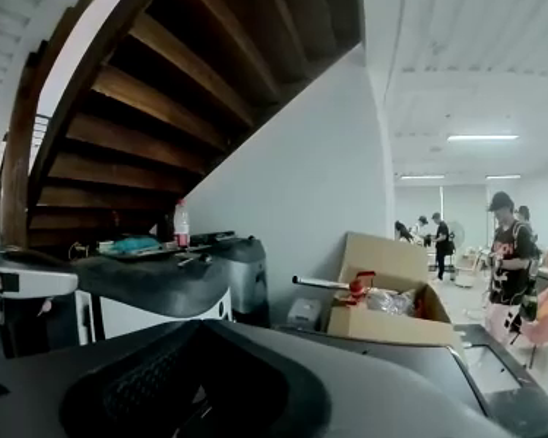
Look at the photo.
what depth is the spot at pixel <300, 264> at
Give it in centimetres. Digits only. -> 172.4
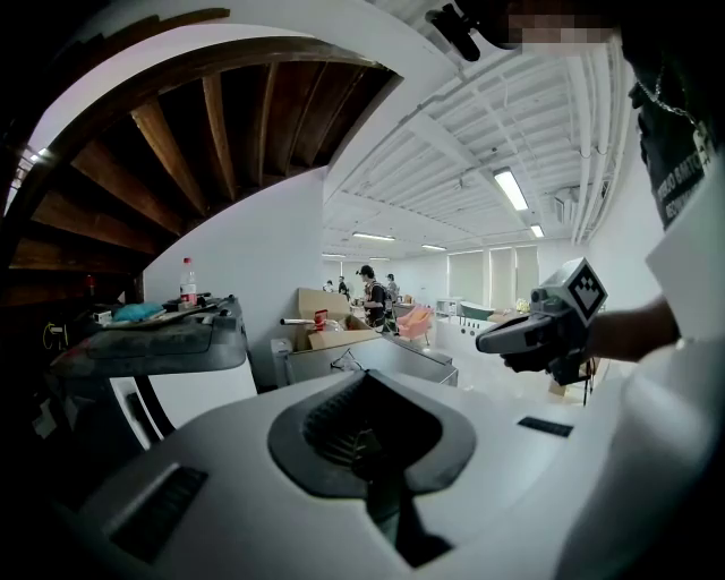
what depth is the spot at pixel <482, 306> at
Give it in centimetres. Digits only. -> 523.7
